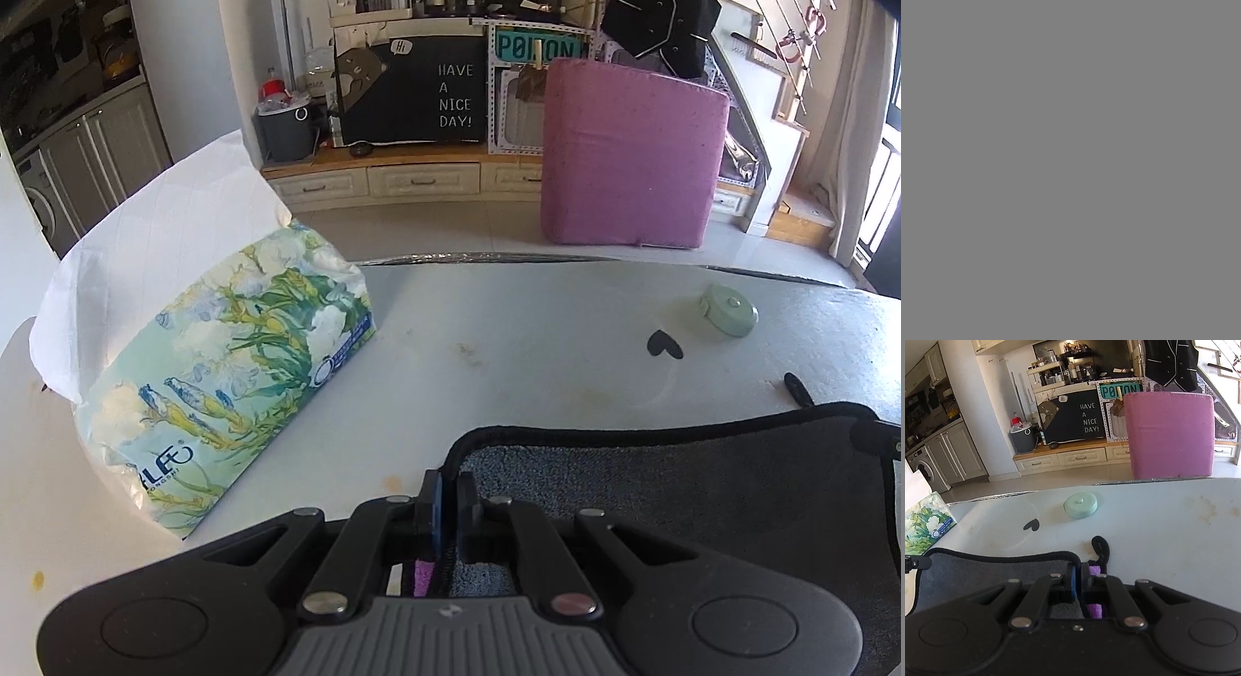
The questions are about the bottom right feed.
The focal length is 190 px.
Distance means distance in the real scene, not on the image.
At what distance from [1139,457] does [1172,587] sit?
142.2cm

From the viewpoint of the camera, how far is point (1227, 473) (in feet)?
4.614

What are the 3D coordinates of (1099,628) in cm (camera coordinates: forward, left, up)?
(5.1, -0.8, -3.8)

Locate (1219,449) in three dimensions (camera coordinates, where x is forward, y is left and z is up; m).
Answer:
(1.480, -1.483, 0.623)

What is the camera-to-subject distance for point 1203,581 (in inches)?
6.42

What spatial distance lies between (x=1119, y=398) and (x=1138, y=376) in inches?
11.63

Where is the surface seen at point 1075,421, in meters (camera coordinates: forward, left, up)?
(1.701, -0.016, 0.826)

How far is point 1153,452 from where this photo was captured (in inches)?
54.76

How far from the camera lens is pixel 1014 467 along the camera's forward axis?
2070mm

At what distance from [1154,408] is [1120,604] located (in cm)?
149.8

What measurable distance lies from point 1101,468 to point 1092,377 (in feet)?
2.938

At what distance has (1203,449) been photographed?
1.291m

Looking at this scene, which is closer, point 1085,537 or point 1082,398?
point 1085,537

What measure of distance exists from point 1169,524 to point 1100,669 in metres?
0.236

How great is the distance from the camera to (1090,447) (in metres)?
1.776

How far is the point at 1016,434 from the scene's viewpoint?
187.9cm

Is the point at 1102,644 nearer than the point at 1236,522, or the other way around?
the point at 1102,644

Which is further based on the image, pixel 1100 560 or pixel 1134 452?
pixel 1134 452

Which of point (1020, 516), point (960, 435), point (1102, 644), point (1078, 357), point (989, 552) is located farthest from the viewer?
point (960, 435)

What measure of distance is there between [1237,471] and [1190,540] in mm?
1969

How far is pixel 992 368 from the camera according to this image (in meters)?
1.511

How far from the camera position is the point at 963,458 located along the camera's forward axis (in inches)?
83.94

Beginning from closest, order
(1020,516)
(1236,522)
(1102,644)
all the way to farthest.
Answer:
(1102,644), (1236,522), (1020,516)
